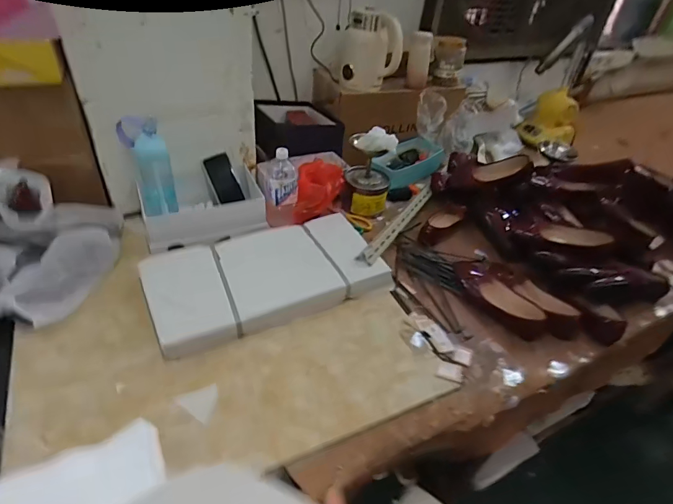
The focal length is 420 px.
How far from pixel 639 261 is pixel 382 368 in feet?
2.791

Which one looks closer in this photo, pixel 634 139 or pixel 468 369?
pixel 468 369

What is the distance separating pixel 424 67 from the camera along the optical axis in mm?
1376

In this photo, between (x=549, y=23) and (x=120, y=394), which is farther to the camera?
(x=549, y=23)

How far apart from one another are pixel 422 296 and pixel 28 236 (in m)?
0.918

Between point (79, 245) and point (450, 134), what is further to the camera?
point (450, 134)

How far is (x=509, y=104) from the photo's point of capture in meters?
1.759

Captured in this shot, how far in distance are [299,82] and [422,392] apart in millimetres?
1134

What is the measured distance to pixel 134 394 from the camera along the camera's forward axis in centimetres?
78.7

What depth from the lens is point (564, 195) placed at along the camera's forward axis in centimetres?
113.2

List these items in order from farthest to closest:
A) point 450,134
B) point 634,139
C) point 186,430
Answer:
point 634,139, point 450,134, point 186,430

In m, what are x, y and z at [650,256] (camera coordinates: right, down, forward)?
(0.911, 0.013, 1.210)

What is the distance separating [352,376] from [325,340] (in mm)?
113

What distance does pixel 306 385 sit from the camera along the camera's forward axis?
81.4 cm

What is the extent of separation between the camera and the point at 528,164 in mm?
1267

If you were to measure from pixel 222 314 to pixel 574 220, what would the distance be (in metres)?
0.952

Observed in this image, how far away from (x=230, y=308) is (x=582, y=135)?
1847mm

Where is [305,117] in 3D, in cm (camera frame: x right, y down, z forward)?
(-11.2, -48.3, 149.6)

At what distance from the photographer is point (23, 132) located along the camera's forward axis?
0.979 m

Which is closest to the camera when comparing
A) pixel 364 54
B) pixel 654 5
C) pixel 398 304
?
pixel 398 304

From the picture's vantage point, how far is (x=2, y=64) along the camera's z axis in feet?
2.742

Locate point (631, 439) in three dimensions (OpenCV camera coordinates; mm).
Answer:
(1152, 733, 1630)

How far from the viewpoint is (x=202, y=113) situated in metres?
1.059
